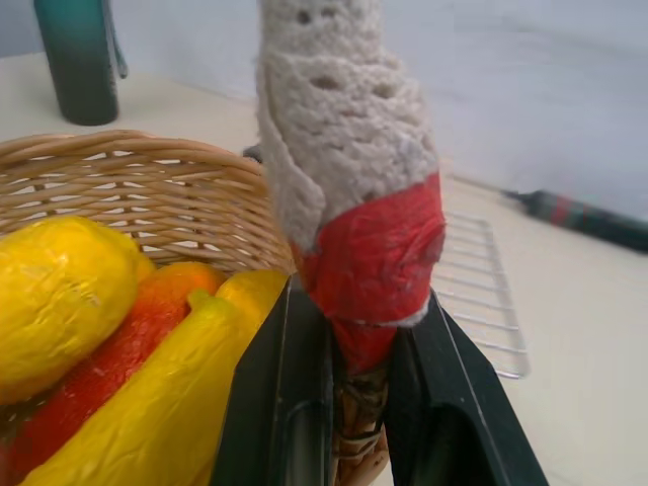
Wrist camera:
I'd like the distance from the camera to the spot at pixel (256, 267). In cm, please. 22 centimeters
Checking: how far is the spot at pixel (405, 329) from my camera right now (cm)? 7 centimeters
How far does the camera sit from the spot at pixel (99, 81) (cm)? 47 centimeters
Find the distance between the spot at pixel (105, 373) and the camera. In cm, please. 15 centimeters
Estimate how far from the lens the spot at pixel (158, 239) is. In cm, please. 23 centimeters
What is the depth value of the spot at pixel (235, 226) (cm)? 22 centimeters
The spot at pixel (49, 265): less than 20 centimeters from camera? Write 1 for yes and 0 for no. 1
